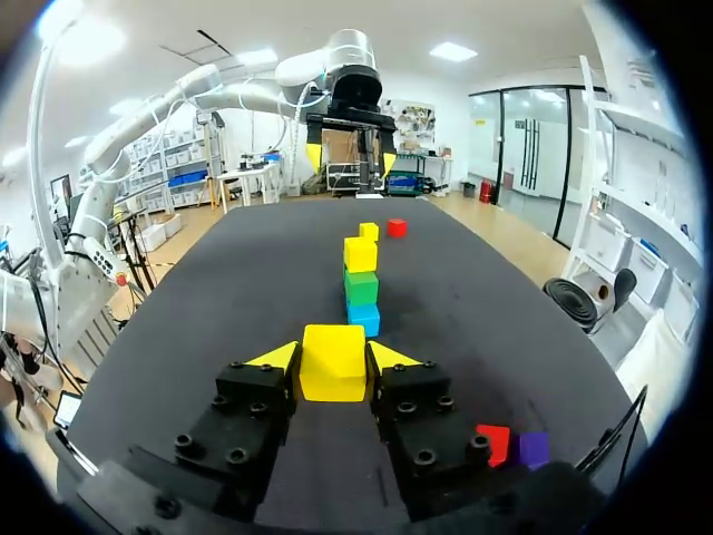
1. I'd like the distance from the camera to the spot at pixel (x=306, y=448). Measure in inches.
I'd estimate 5.4 in.
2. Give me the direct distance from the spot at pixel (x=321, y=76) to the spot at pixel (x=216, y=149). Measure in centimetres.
~433.4 cm
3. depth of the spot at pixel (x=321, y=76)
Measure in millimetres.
Looks like 356 mm.
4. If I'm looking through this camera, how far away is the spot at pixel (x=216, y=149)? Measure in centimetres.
Estimated at 362.3 cm.
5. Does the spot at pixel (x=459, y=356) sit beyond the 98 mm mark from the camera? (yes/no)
Yes
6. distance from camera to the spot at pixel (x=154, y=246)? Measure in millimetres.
Approximately 2231 mm.
